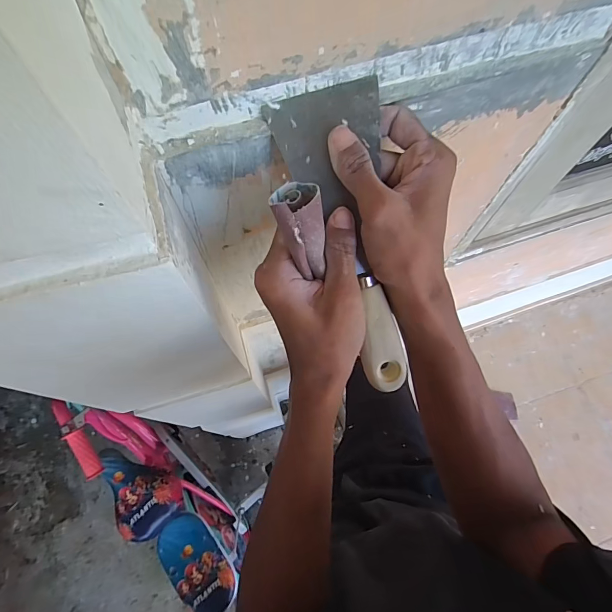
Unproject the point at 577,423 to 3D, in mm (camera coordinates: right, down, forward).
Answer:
(854, 370, 1161)

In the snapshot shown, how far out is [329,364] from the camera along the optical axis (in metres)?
0.25

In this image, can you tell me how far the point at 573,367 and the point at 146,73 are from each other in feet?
4.81

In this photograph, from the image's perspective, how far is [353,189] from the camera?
0.752ft

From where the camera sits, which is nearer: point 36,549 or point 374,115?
point 374,115

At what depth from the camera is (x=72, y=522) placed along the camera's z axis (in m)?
1.27

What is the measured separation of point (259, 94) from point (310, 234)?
8.7 centimetres

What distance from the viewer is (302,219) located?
0.677 ft

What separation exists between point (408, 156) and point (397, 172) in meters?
0.01

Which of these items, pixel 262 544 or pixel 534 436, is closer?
pixel 262 544

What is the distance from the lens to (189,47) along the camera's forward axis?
17.0 centimetres

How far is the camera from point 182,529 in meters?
0.84

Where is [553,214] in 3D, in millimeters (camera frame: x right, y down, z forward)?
(366, -136, 545)

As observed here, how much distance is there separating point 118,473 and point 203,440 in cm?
51.1

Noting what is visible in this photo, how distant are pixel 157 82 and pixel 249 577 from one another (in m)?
0.34

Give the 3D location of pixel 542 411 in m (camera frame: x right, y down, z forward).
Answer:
(0.749, 0.334, 1.168)

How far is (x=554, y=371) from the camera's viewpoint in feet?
4.03

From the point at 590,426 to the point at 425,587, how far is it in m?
1.18

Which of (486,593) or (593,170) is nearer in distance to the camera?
(486,593)

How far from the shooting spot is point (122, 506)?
814 mm

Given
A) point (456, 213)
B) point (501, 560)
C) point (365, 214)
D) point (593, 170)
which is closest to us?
point (365, 214)

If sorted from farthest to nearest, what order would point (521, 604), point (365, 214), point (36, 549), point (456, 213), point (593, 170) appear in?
point (36, 549), point (593, 170), point (456, 213), point (521, 604), point (365, 214)

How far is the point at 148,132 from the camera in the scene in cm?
21.0
